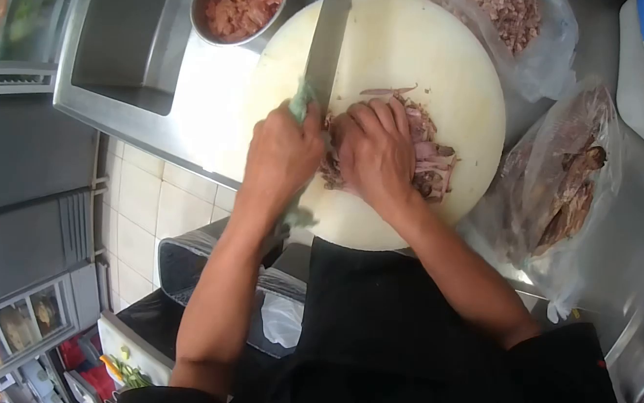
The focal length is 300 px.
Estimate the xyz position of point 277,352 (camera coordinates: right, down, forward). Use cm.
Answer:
(-15.3, 54.5, 97.0)

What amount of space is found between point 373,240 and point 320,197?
97 mm

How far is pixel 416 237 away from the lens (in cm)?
33.3

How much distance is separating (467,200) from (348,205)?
167 millimetres

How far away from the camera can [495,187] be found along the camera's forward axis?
0.38m

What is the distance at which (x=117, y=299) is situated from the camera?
1.82 meters

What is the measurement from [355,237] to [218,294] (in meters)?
0.21

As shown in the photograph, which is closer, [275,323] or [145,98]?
[145,98]

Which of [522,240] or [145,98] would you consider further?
[145,98]

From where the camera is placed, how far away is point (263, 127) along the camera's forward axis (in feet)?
0.96

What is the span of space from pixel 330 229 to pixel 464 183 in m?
0.20

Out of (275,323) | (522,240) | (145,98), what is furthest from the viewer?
(275,323)

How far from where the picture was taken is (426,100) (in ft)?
1.20

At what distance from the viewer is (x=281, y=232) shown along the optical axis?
0.34 meters

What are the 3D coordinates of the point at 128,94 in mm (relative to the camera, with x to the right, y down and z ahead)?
(-724, -385, 894)

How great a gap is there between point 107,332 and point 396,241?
3.250ft

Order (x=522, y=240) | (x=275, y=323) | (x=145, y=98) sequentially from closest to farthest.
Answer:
1. (x=522, y=240)
2. (x=145, y=98)
3. (x=275, y=323)

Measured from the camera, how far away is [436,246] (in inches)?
12.48

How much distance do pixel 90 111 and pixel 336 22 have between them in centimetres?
68.0

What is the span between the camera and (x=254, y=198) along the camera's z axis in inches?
11.12

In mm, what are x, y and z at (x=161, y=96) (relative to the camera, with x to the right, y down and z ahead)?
(-573, -366, 908)

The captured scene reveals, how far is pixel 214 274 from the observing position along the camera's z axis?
0.29 metres
